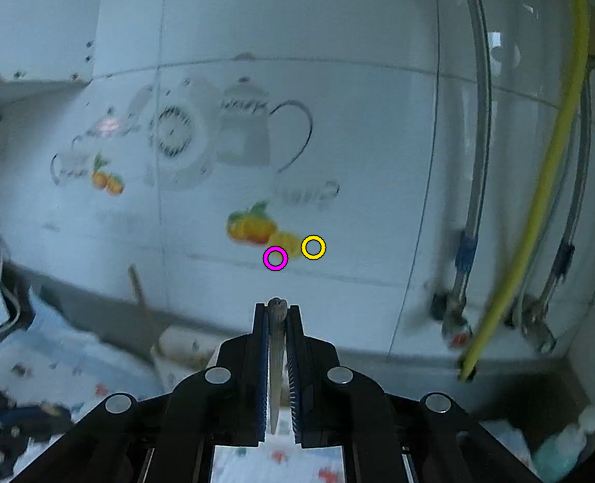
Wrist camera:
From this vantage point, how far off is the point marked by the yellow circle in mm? 380 millimetres.
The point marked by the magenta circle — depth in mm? 394 millimetres.
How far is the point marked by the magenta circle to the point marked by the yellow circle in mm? 51 millimetres.
